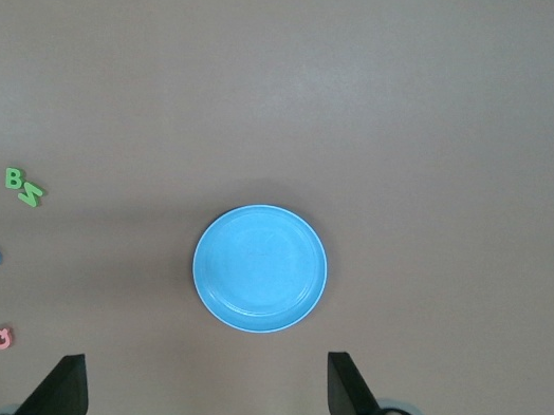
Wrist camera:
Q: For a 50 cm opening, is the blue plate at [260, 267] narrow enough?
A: Yep.
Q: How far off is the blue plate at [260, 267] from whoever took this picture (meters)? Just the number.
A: 0.626
